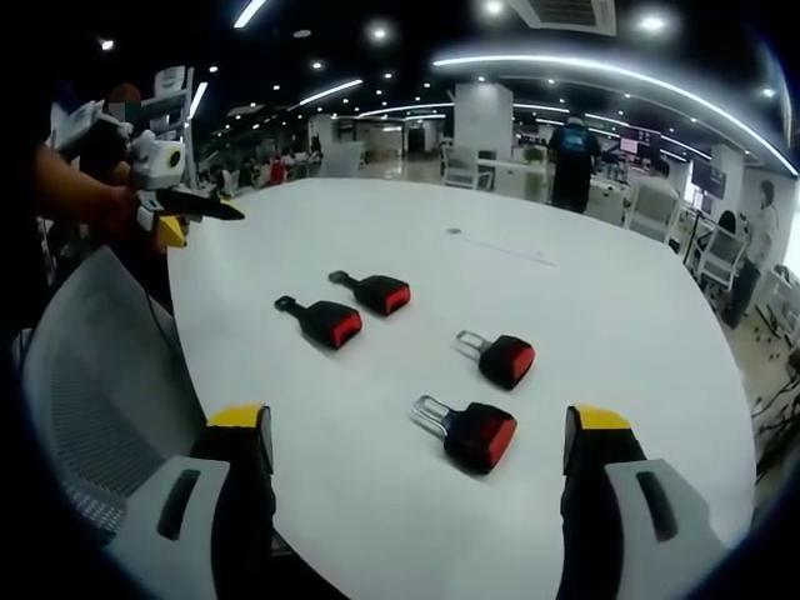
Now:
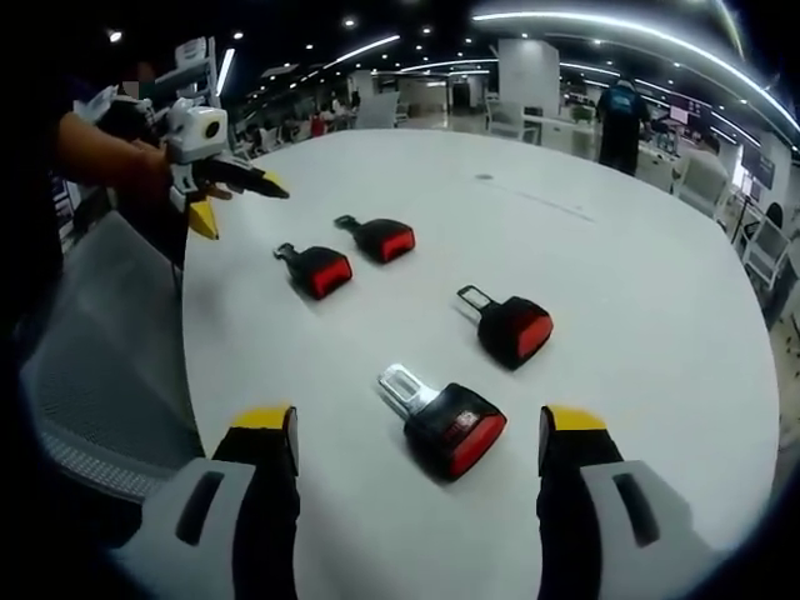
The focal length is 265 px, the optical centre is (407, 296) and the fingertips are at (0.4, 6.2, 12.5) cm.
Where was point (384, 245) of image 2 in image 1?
[387, 300]
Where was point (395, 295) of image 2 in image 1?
[403, 342]
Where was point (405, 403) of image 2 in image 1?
[438, 423]
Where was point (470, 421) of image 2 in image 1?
[494, 426]
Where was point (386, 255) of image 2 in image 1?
[389, 308]
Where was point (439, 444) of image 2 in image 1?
[476, 445]
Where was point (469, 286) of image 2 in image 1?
[464, 331]
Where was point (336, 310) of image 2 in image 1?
[353, 357]
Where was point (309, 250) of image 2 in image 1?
[316, 305]
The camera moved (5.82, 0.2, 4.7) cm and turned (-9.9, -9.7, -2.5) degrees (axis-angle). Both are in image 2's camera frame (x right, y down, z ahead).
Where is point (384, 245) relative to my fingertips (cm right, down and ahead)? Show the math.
Match in image 1: (387, 300)
Lens distortion: small
With the camera's turn undone = (387, 300) rotated by (9.9, 9.7, 2.5) degrees = (433, 254)
Shift in x = 433 - 384 = 49 px
Pixels from centre = 433 - 407 = 26 px
Depth = (focal length * move right - pixels from centre * move ahead) / shift = (265 * 5.82 - 26 * 4.7) / 49 = (1542.3 - 122.2) / 49 = 1420.1 / 49 = 29.0 cm
Right of the camera = (x - centre x) * depth / focal length = (384 - 407) * 29.0 / 265 = -2.5 cm
Down from the camera = (y - centre y) * depth / focal length = (245 - 296) * 29.0 / 265 = -5.6 cm
From the fingertips = (right, down, depth) - fingertips = (-2.5, -5.6, 29.0) - (0.4, 6.2, 12.5) = (-2.9, -11.8, 16.5) cm
Between the fingers? no
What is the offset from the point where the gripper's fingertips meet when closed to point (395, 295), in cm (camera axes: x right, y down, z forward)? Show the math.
Match in image 1: (403, 342)
Lens distortion: small
With the camera's turn undone = (403, 342) rotated by (9.9, 9.7, 2.5) degrees = (447, 297)
Shift in x = 447 - 395 = 52 px
Pixels from centre = 447 - 407 = 40 px
Depth = (focal length * move right - pixels from centre * move ahead) / shift = (265 * 5.82 - 40 * 4.7) / 52 = (1542.3 - 188) / 52 = 1354.3 / 52 = 26.0 cm
Right of the camera = (x - centre x) * depth / focal length = (395 - 407) * 26.0 / 265 = -1.2 cm
Down from the camera = (y - centre y) * depth / focal length = (295 - 296) * 26.0 / 265 = -0.1 cm
From the fingertips = (right, down, depth) - fingertips = (-1.2, -0.1, 26.0) - (0.4, 6.2, 12.5) = (-1.6, -6.3, 13.5) cm
Between the fingers? no
